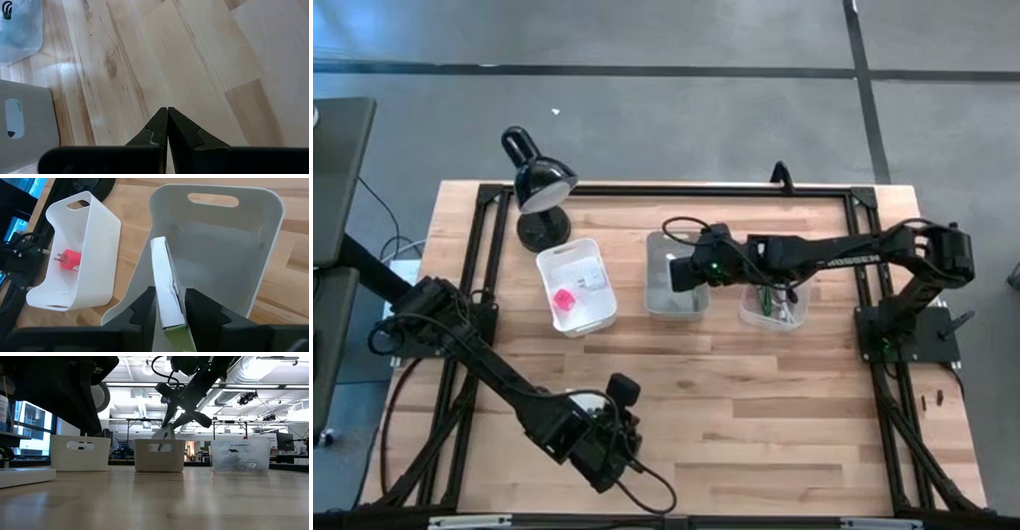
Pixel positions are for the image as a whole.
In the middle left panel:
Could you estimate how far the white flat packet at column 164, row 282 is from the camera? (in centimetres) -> approximately 10.0 centimeters
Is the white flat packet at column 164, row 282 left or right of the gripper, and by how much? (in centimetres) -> 0.5 centimeters left
